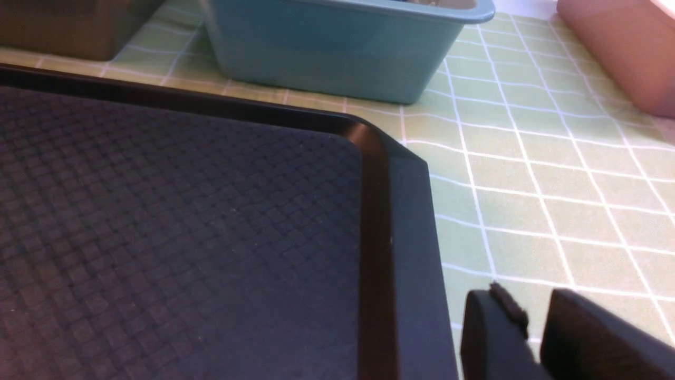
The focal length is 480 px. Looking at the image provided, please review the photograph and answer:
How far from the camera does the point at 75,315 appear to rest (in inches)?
9.02

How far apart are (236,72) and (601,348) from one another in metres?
0.359

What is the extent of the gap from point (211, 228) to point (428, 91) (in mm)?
242

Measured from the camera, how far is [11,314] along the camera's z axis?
0.225 meters

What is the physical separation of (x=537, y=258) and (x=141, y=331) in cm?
23.0

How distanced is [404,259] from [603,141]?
25.4 centimetres

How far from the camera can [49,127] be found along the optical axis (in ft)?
1.055

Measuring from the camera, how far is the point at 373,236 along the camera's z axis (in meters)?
0.279

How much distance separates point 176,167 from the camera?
312mm

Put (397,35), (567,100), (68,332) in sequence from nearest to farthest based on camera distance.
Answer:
(68,332), (397,35), (567,100)

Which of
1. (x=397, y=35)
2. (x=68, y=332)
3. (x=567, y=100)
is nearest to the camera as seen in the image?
(x=68, y=332)

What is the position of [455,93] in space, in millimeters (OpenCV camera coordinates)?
(98, -95, 432)

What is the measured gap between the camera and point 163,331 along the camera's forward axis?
229 millimetres

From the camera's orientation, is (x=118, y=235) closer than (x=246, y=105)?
Yes

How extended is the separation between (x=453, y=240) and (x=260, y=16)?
20.3 centimetres

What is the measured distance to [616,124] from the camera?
427mm

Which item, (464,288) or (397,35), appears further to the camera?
(397,35)

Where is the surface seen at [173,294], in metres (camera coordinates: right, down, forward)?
(-0.088, 0.049, 0.244)

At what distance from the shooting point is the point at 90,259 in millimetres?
253

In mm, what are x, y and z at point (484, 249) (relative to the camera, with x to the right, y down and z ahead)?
(86, 32, 300)

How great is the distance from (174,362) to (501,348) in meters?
0.177

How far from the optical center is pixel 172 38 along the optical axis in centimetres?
43.5

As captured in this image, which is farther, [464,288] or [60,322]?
[464,288]
